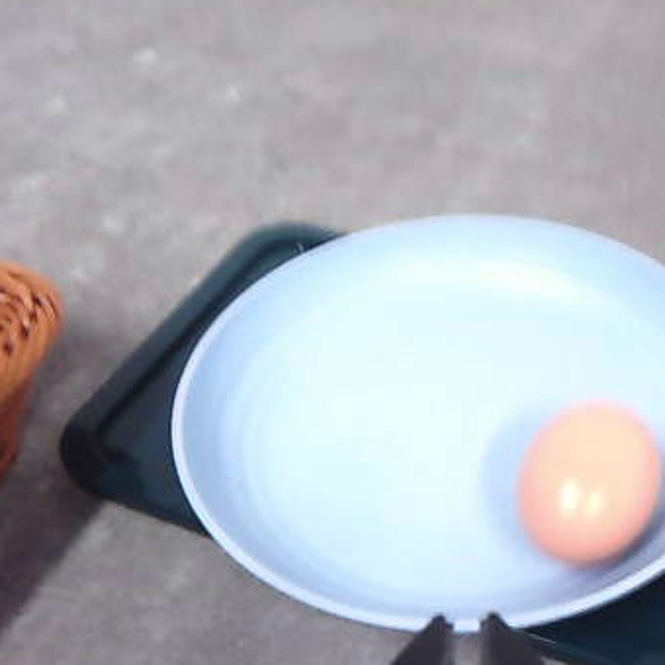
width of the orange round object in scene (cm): 4.2
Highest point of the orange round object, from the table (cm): 4.5
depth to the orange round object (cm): 26.3
